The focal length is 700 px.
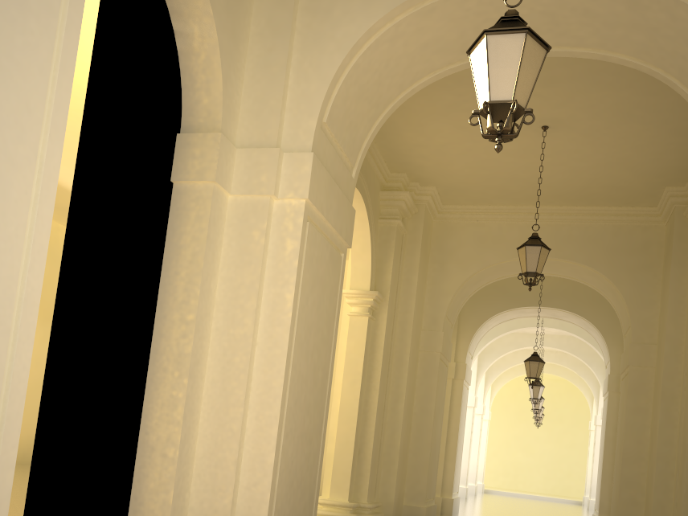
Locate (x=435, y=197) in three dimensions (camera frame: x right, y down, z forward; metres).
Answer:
(1.79, -1.16, 14.32)

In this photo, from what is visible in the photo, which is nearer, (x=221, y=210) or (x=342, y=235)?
(x=221, y=210)

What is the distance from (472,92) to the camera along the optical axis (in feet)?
34.6

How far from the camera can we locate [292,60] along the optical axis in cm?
688

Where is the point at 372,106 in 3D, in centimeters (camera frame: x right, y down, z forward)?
(29, -152, 763)

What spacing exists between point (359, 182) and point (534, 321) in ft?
44.3

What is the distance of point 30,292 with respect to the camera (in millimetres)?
3115

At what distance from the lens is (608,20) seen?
6942 mm

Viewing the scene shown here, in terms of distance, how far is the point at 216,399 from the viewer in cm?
604

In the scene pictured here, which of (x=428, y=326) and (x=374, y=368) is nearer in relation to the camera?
(x=374, y=368)

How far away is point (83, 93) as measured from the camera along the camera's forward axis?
12198 mm

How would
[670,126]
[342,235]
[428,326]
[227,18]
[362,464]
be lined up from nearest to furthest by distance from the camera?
[227,18], [342,235], [670,126], [362,464], [428,326]

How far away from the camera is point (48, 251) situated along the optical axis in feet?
64.1

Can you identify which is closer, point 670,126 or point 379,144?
point 670,126

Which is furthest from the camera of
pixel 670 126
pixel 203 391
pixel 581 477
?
pixel 581 477

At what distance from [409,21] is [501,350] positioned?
71.5ft

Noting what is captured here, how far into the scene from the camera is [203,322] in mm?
6101

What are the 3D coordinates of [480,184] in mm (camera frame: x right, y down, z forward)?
(2548, -1338, 13678)

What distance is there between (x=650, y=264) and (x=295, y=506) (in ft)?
32.5

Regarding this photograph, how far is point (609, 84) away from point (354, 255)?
4921 millimetres

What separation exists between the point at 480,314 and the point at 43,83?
1647 centimetres

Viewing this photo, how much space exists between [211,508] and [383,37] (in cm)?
455

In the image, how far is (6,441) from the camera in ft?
9.62
